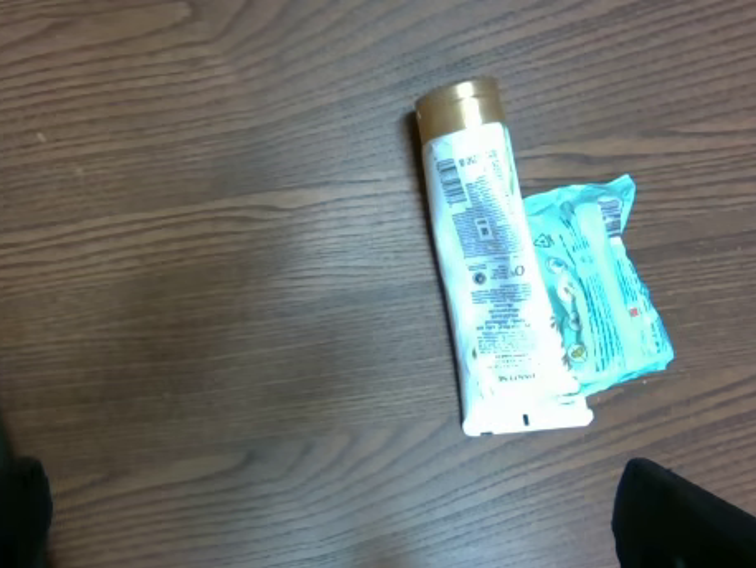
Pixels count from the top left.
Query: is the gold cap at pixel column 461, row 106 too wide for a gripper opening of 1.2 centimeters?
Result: yes
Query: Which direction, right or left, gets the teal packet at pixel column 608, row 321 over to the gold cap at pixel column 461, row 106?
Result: left
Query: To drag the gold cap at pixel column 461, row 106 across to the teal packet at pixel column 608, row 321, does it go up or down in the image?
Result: down
